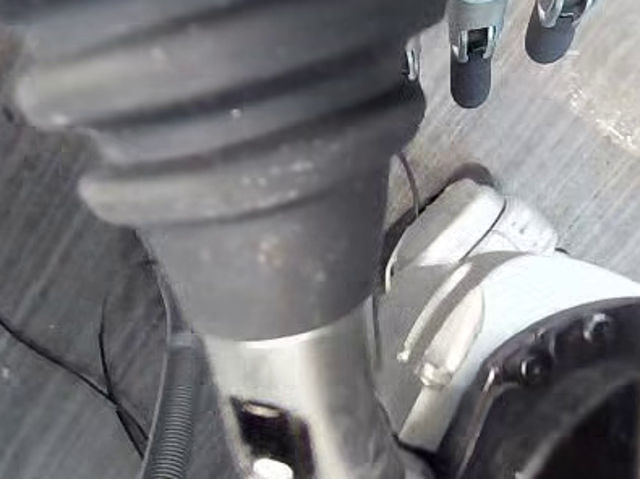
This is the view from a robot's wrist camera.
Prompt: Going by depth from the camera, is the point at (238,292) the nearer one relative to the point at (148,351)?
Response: Yes

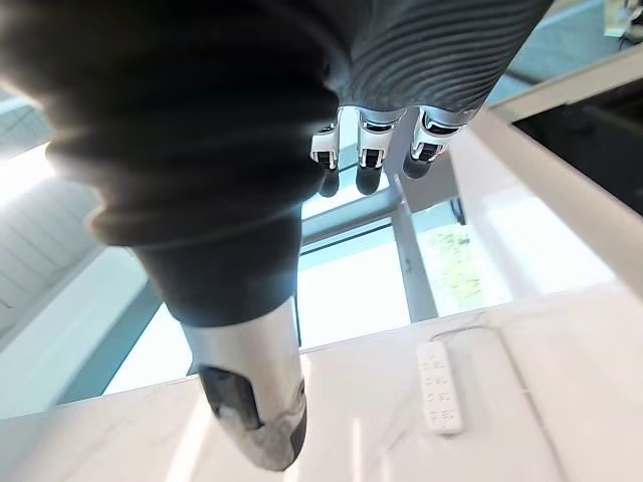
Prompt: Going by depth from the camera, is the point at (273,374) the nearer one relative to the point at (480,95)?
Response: Yes

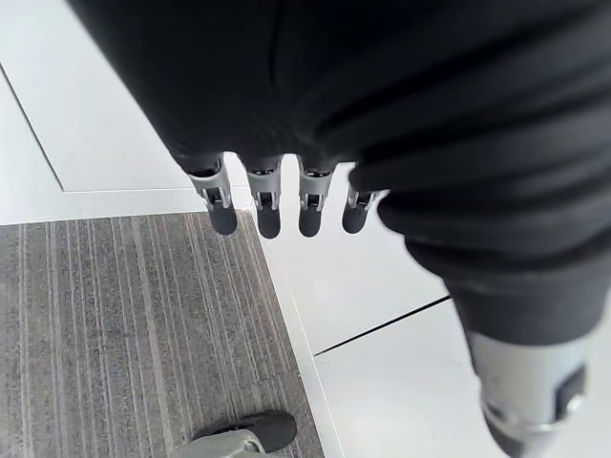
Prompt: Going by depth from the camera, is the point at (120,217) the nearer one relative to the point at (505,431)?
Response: No

